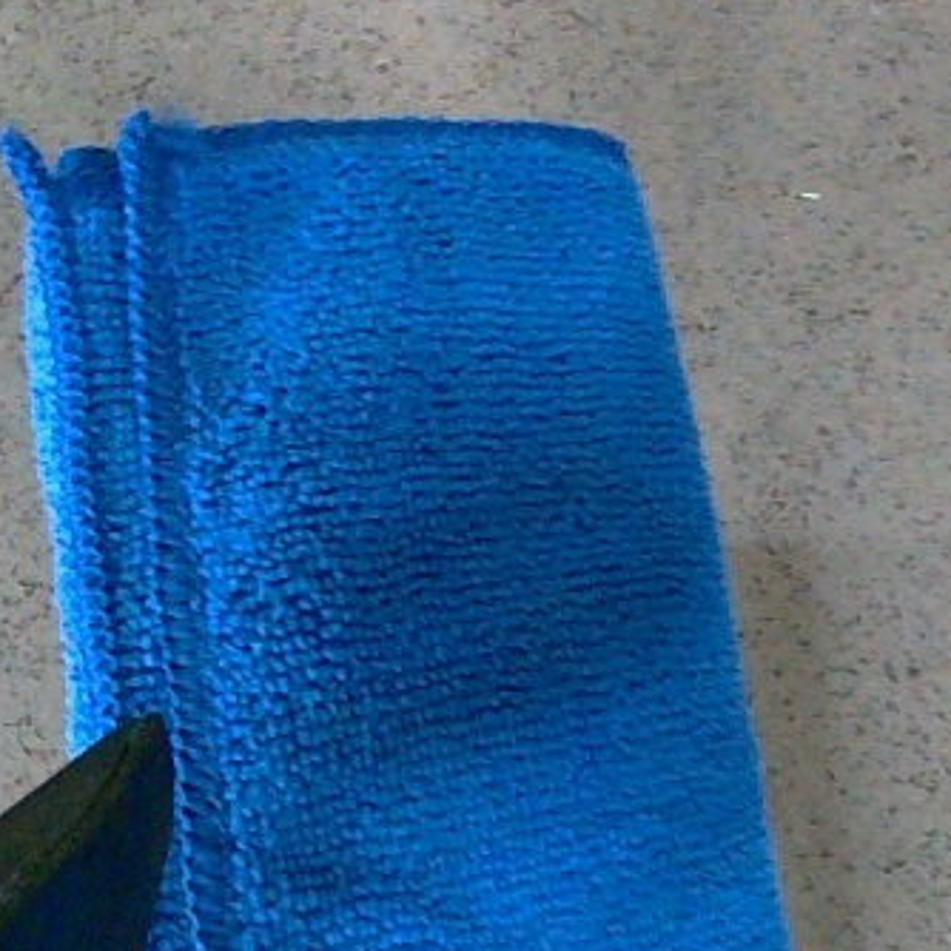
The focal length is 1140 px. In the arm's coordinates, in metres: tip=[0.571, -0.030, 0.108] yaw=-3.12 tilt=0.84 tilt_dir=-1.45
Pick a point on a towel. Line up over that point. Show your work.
Towel: pixel (417, 684)
Going straight down, the gripper lands at: (613, 801)
Gap right in the image ≈ -0.023 m
Gap up in the image ≈ 0.012 m
Image right, in the arm's axes = (cos(yaw), sin(yaw)) = (cos(-3.12), sin(-3.12)) = (-1.000, -0.022)
Image up, in the arm's axes = (-sin(yaw), cos(yaw)) = (0.022, -1.000)
Move = gap right * image right + gap up * image up = -0.023 * (-1.000, -0.022) + 0.012 * (0.022, -1.000) = (0.023, -0.011) m
Goal = tip + move = (0.571, -0.030) + (0.023, -0.011) = (0.594, -0.041) m
Distance to move = sqrt(0.023^2 + (-0.011)^2) = 0.025 m
Lined up before moving (within 0.02 m)? 0.025 >= 0.02, so no
